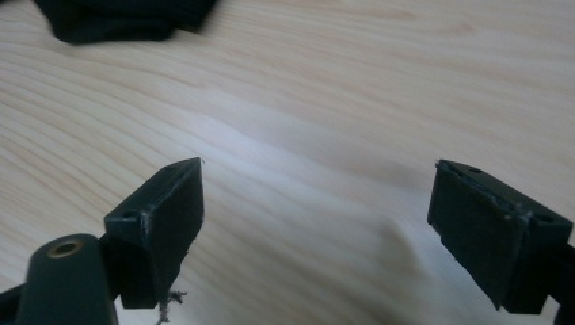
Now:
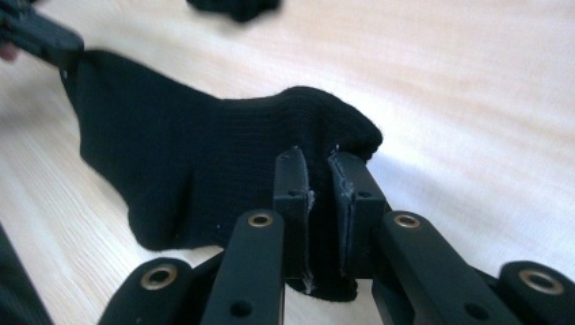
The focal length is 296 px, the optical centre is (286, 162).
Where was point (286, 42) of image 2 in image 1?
[25, 25]
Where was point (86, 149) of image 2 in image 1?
out of view
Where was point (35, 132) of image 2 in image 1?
out of view
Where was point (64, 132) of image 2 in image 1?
out of view
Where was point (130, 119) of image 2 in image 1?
out of view
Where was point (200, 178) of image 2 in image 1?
out of view
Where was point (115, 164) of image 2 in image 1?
out of view
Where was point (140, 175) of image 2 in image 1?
out of view
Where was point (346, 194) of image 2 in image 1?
on the gripper
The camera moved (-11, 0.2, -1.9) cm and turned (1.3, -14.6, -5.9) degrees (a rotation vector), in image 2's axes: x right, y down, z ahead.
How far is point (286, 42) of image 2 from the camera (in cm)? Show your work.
In image 1: (25, 25)
Lens distortion: small
With the camera's turn undone = (25, 25) rotated by (-1.3, 14.6, 5.9) degrees = (150, 35)
Parallax in x = 150 − 286 = -136 px
Pixels from centre = 150 − 286 = -136 px
Depth = (focal length × move right − pixels from centre × move ahead) ÷ parallax = (296 × (-11) − (-136) × (-1.9)) ÷ (-136) = (-3256 − 258.4) ÷ (-136) = -3514.4 ÷ (-136) = 25.8 cm
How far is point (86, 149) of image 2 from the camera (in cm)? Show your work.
In image 1: out of view, so can't triangulate
Depth ≈ 21.4 cm
